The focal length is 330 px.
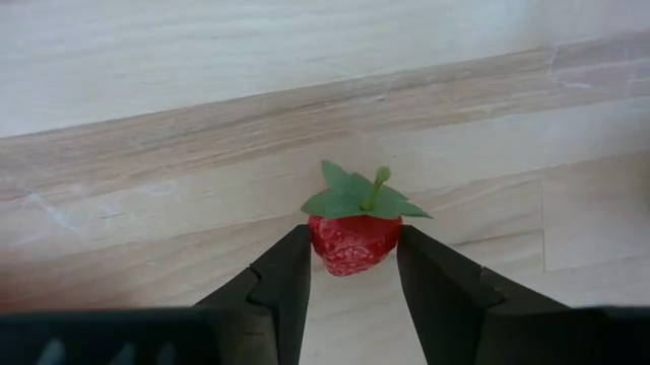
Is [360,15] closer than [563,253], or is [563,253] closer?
[360,15]

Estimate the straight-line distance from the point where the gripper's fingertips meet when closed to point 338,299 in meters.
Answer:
0.04

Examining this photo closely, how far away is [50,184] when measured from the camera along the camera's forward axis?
0.12 m

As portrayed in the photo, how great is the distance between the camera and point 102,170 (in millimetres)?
120

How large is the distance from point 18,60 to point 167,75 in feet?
0.16

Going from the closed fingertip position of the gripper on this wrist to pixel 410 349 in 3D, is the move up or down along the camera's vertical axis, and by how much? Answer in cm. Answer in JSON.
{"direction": "down", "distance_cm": 5.4}

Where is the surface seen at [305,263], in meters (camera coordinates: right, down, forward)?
(-0.006, 0.020, 0.086)

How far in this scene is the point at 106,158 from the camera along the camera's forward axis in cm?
11.9

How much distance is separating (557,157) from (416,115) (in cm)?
6.3

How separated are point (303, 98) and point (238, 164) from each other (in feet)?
0.11

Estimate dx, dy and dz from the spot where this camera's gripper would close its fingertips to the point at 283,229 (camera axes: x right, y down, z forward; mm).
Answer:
(-27, -2, 21)

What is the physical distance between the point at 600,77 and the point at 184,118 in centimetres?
16.2

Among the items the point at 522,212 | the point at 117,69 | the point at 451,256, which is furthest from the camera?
the point at 522,212

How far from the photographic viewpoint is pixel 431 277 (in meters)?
0.08

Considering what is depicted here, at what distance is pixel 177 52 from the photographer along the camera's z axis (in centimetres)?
11.4

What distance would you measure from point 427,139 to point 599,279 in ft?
0.35

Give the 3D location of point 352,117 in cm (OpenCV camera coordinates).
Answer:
(0.9, -2.6, 12.4)

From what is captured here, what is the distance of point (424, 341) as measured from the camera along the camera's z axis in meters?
0.09

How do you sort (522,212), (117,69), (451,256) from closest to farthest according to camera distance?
1. (451,256)
2. (117,69)
3. (522,212)

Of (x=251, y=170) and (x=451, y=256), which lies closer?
(x=451, y=256)

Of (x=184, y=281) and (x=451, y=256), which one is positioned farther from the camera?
(x=184, y=281)

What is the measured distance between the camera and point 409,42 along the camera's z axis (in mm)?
121

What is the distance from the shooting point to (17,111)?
4.47 inches

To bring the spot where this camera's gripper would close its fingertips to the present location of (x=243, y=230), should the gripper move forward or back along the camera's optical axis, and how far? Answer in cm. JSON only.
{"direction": "forward", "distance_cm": 1.9}

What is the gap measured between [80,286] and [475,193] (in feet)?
0.53

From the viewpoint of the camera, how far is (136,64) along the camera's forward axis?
114mm

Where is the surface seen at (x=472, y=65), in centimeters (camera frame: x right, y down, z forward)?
(5.5, -4.6, 12.4)
